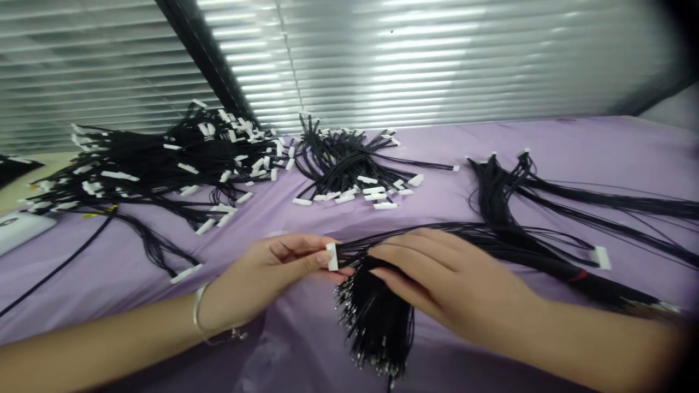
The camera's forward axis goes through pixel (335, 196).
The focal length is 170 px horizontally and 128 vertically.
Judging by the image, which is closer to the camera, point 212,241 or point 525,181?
point 212,241

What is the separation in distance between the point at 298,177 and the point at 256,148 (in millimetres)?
125

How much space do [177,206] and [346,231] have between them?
0.299 meters

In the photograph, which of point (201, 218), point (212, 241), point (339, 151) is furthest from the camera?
point (339, 151)

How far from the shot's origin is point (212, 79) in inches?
14.33

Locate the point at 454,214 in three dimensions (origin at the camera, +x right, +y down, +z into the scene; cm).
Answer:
(17.5, 3.6, 25.4)

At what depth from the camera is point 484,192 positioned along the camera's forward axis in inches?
10.78

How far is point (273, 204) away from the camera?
0.286m

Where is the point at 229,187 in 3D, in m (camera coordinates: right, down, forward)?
(-0.202, -0.021, 0.326)

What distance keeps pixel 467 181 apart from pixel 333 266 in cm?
29.9

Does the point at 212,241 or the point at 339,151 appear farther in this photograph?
the point at 339,151

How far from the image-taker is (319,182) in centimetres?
31.1

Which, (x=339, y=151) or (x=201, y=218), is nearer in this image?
(x=201, y=218)

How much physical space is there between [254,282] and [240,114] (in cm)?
49.4

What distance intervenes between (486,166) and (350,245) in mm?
329

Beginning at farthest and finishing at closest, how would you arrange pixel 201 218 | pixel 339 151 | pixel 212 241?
pixel 339 151, pixel 201 218, pixel 212 241

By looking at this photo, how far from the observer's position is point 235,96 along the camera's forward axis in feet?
1.351

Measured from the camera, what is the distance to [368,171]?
315 mm

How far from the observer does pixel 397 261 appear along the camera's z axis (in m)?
0.123

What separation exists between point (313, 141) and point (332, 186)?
210 mm

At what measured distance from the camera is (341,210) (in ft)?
0.893

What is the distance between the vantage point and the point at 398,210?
260 mm

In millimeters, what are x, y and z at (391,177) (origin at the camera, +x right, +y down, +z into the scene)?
(100, -43, 306)
